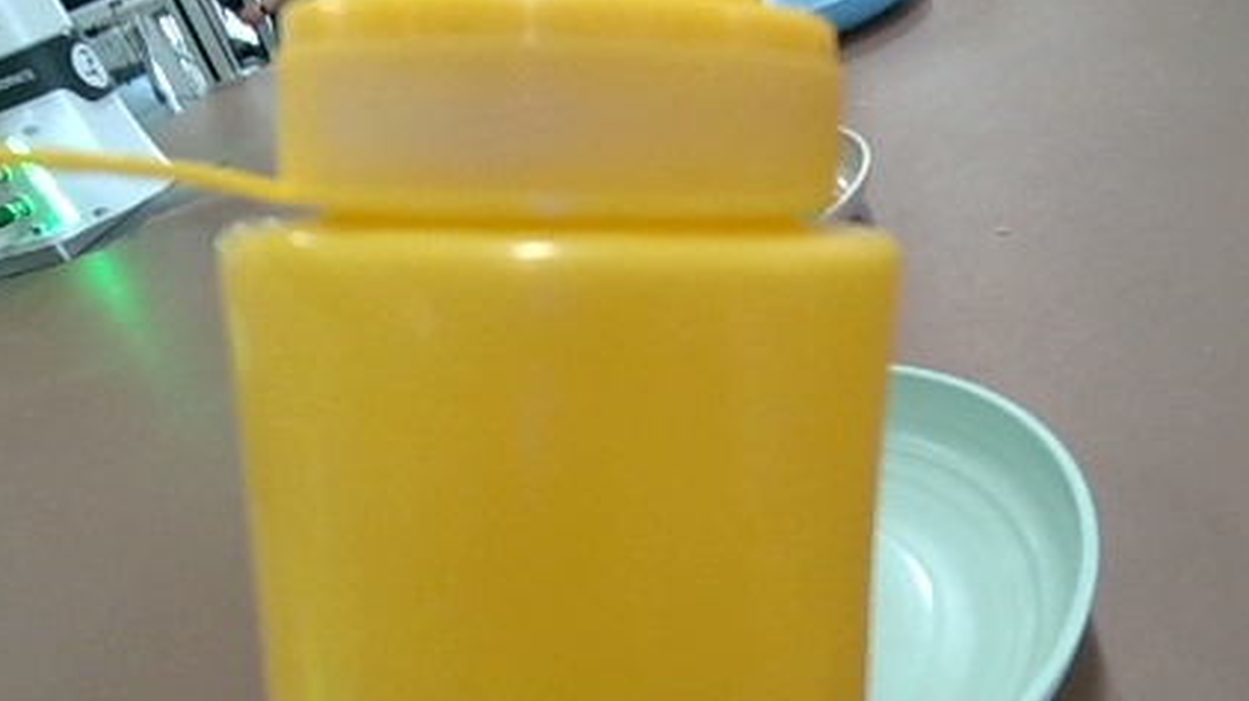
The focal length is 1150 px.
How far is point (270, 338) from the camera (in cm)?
7.9
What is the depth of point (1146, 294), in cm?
37.6
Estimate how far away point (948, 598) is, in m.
0.27
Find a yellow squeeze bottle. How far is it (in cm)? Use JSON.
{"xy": [560, 362], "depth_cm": 7.6}
